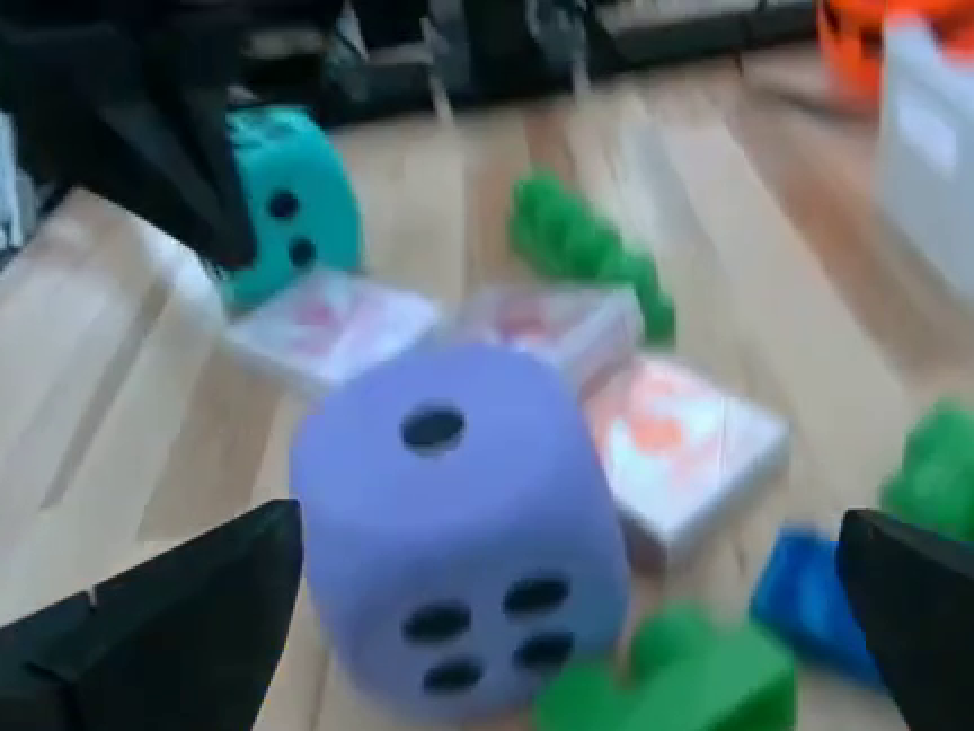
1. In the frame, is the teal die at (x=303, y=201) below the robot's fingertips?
No.
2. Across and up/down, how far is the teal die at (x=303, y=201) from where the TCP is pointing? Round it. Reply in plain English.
That's 11 cm to the left and 2 cm up.
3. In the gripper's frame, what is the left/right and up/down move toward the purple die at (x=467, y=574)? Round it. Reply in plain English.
In the gripper frame, pointing the fingers straight at the purple die at (x=467, y=574) calls for a shift of 2 cm to the left and 4 cm down.
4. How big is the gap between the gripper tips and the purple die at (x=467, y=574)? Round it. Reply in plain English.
About 7 cm.
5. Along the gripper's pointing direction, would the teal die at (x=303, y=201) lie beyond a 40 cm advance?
no
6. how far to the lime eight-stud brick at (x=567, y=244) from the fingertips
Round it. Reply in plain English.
25 cm away.
